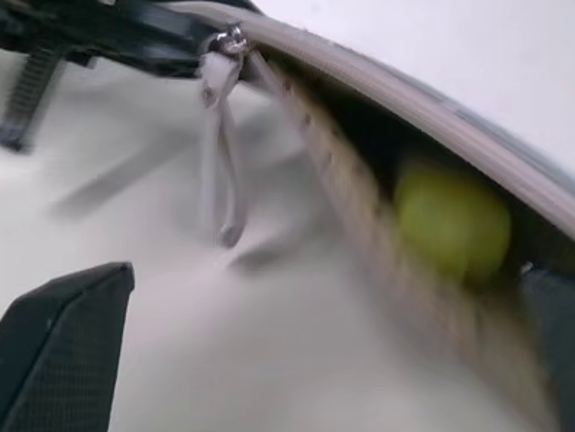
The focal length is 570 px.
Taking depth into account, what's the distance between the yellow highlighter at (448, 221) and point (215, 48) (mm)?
83 millimetres
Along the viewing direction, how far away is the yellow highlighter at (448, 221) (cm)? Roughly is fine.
16 centimetres
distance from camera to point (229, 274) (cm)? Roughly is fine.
22 centimetres
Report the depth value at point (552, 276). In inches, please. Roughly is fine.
4 inches
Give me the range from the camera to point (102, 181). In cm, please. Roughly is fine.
23 centimetres
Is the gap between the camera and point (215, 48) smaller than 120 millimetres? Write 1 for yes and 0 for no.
0
